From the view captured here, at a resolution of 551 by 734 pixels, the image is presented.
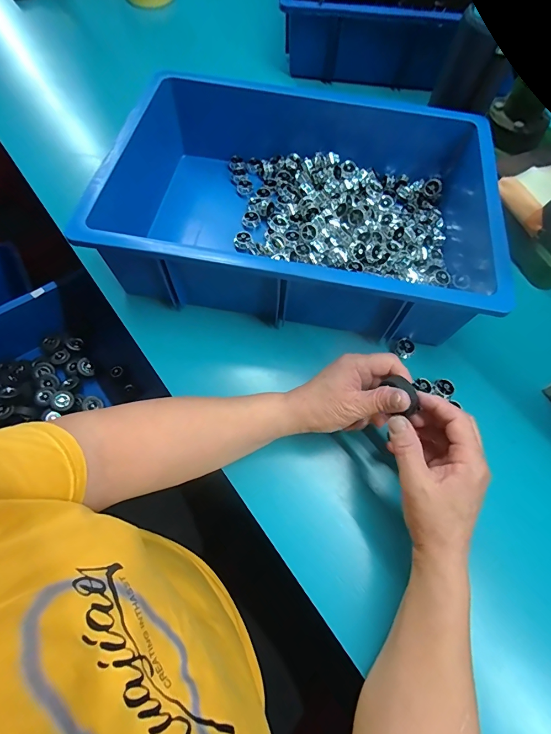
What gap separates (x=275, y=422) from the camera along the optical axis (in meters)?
0.341

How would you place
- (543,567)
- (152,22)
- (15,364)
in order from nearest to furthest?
1. (543,567)
2. (15,364)
3. (152,22)

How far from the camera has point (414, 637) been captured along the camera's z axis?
26.9 cm

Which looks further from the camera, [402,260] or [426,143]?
[426,143]

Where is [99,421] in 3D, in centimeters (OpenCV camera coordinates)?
(-15.5, 4.8, 32.0)

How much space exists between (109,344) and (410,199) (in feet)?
1.919

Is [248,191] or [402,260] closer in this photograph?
[402,260]

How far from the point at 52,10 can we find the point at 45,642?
123.1 centimetres

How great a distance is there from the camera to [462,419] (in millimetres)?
304

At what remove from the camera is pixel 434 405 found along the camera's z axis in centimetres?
31.5

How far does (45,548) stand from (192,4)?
1.223 metres

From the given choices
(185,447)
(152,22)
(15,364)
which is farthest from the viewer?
(152,22)

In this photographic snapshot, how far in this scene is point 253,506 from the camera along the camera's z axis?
1.189 feet

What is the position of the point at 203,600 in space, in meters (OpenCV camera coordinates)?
(-0.074, 0.239, 0.370)

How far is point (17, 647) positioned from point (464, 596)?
0.287 metres

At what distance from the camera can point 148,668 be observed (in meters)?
0.211

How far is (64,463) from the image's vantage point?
10.68 inches

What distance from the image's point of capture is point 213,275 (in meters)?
0.381

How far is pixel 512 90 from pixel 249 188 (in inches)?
17.26

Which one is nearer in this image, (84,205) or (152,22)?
(84,205)

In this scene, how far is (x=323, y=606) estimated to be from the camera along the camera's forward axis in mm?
327

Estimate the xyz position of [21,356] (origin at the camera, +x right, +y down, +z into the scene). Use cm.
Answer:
(-48.6, -2.1, 69.2)

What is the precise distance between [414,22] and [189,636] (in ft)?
3.023
